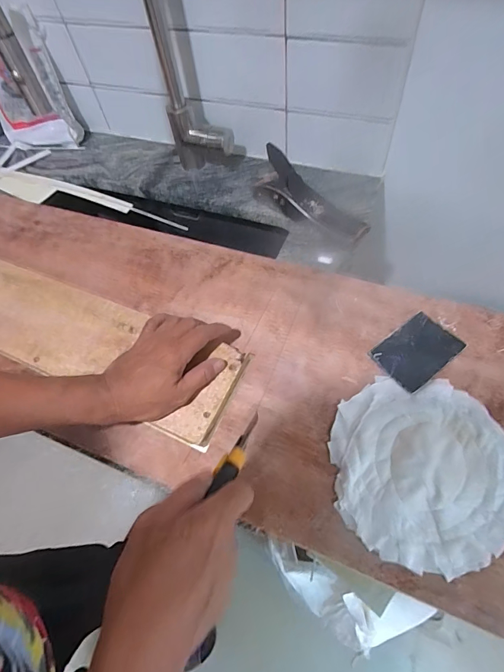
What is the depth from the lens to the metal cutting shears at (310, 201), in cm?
58.0
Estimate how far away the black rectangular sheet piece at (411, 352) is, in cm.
42.8
